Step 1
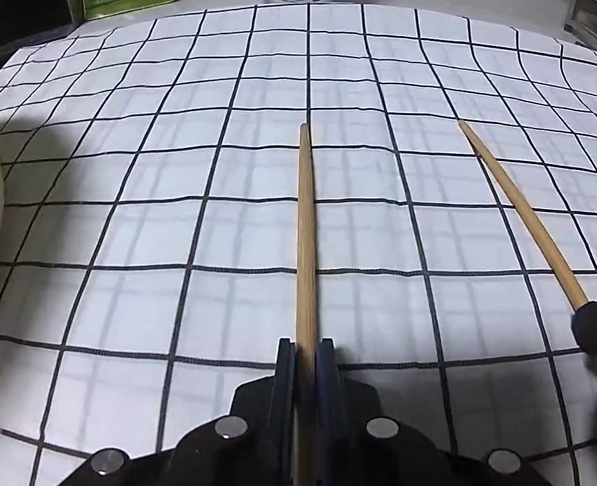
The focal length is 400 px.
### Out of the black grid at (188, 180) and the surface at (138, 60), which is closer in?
the black grid at (188, 180)

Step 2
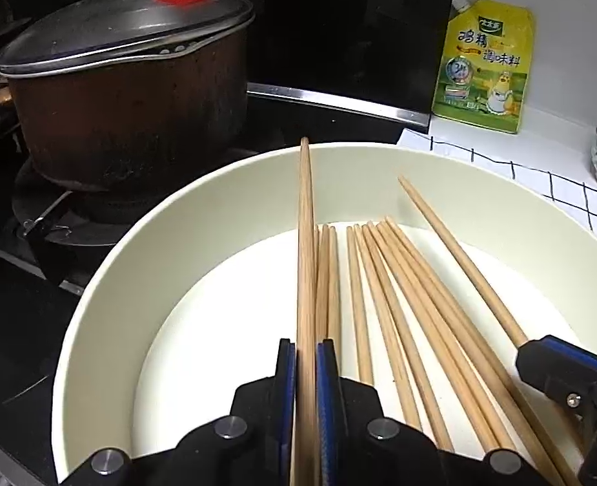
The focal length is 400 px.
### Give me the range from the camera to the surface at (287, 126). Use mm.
438 millimetres

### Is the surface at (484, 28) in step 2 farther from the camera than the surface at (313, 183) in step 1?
yes

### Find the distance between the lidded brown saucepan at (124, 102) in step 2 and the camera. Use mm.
195 millimetres

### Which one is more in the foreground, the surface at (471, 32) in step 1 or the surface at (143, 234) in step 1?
the surface at (143, 234) in step 1

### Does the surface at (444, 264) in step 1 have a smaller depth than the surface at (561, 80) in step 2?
yes

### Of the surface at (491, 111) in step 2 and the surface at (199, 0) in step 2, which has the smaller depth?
the surface at (199, 0) in step 2

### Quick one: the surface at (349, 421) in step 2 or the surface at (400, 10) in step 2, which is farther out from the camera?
the surface at (400, 10) in step 2

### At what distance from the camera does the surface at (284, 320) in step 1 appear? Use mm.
138 millimetres

